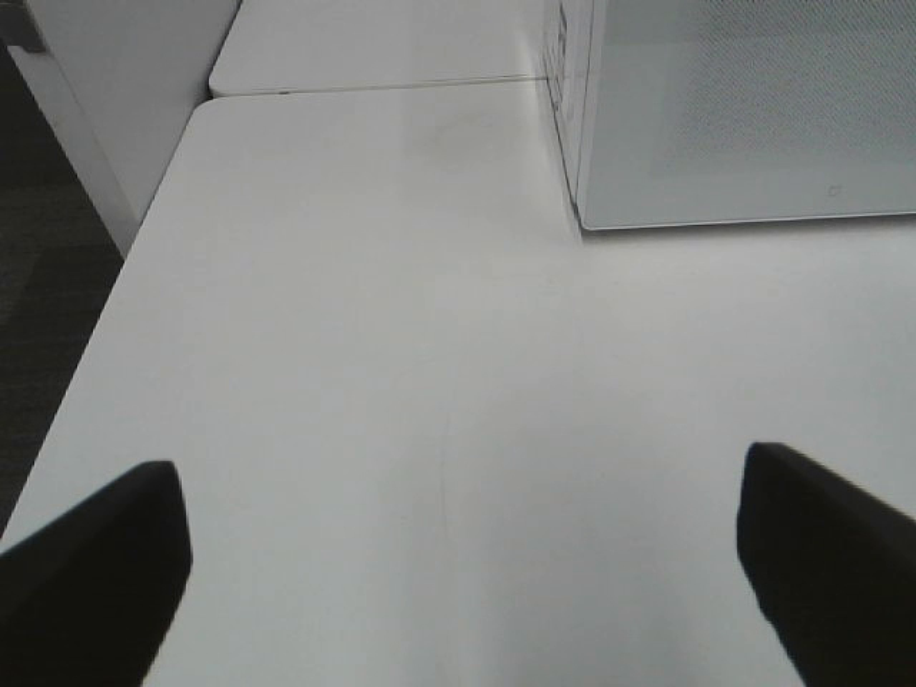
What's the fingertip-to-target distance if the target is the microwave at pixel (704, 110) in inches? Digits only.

16.6

